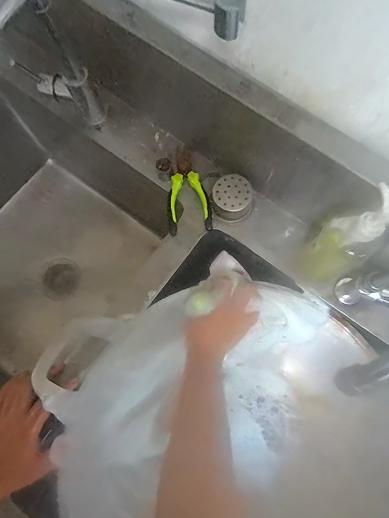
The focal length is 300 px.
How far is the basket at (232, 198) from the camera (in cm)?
50.5
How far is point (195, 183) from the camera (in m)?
0.51
